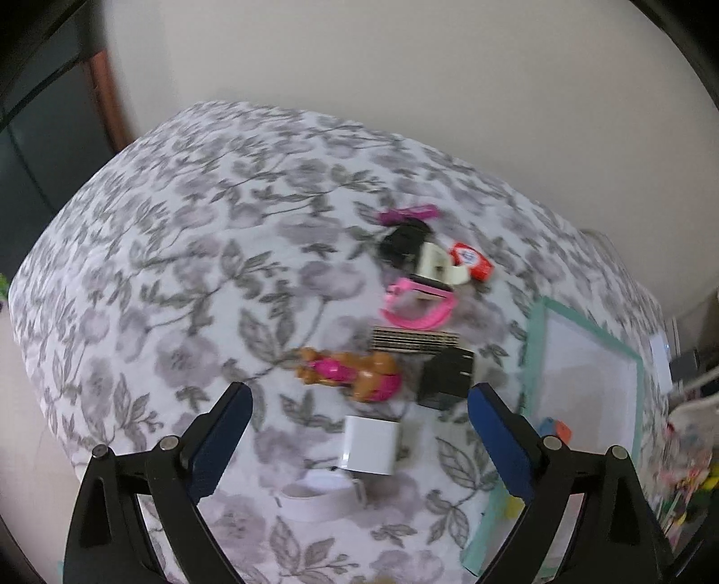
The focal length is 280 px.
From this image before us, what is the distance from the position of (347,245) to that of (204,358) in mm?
187

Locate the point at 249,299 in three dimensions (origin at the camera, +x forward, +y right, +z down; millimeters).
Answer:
(254, -105, -9)

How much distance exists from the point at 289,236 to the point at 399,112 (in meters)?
0.34

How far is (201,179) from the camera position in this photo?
1.097 feet

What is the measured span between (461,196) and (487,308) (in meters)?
0.18

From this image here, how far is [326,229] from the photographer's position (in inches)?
11.88

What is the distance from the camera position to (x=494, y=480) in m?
0.20

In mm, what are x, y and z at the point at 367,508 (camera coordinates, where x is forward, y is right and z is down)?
(180, 8, 161)

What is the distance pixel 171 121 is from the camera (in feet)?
1.45

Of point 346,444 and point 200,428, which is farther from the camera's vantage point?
point 346,444

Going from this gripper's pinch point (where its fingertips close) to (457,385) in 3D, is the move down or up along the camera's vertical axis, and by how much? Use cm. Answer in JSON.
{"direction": "down", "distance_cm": 2.1}

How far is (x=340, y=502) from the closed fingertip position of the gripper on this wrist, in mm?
103

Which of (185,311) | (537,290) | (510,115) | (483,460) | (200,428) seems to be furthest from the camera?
(510,115)

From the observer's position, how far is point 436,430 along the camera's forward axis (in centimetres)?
21.5

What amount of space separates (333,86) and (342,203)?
1.036ft

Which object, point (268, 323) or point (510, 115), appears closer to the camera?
point (268, 323)

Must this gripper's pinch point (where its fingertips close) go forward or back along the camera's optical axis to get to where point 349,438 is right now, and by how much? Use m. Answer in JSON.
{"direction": "forward", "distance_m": 0.054}

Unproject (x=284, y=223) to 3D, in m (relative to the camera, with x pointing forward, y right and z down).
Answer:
(0.301, -0.086, -0.099)

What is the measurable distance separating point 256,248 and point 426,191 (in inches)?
9.33

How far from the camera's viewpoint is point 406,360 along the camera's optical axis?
0.794ft

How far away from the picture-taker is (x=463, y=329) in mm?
262

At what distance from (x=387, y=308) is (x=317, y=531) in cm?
20.4

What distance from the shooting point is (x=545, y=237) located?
34.5 cm

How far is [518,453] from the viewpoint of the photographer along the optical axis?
0.219 feet

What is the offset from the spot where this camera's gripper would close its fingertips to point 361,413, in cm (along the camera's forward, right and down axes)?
(8.7, 0.3, 5.2)

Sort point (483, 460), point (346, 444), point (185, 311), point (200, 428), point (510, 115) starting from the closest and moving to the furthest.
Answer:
point (200, 428), point (346, 444), point (483, 460), point (185, 311), point (510, 115)

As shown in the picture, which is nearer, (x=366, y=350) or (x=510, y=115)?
(x=366, y=350)
